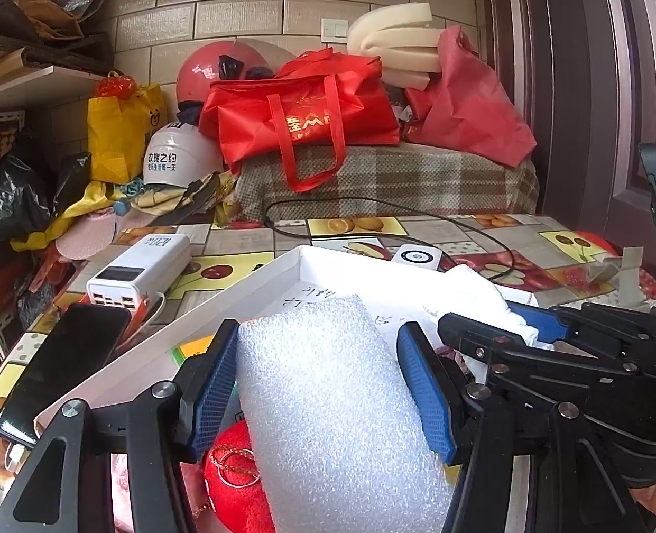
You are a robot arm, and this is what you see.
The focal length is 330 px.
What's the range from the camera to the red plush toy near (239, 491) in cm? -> 10.2
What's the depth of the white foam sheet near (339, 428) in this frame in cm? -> 8.5
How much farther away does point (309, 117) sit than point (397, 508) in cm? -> 51.2
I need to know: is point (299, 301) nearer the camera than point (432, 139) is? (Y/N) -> Y.
